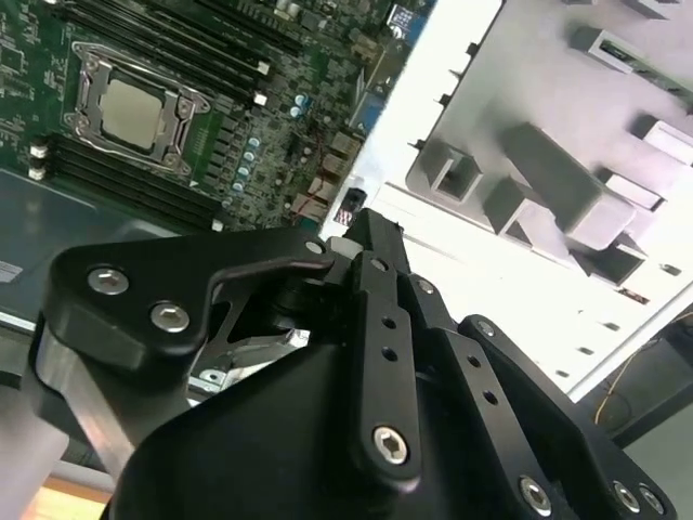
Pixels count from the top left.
Query: What distance is the fixture located at x=563, y=172 from the camera at, in mm? Roughly is fine. Tell me briefly. Answer "skip" if you can't see it.
Result: I'd estimate 260 millimeters.
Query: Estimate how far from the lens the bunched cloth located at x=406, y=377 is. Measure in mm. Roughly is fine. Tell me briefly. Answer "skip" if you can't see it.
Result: skip
